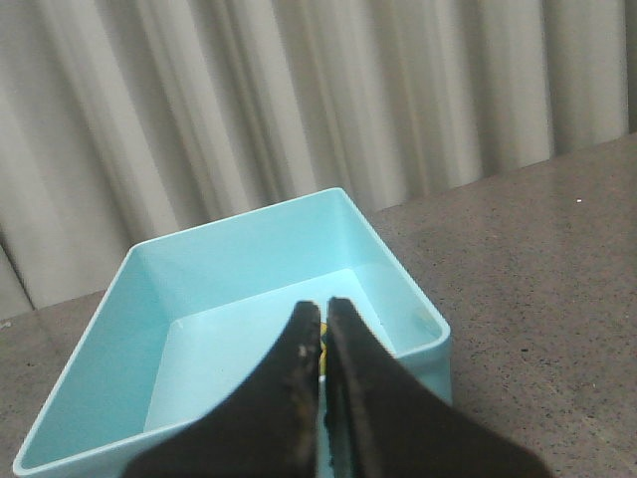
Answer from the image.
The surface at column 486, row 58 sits 748 mm from the camera.
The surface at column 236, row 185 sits 728 mm from the camera.
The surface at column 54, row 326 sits 653 mm from the camera.
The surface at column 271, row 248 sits 563 mm from the camera.
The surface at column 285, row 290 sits 575 mm from the camera.
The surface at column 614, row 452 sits 298 mm from the camera.
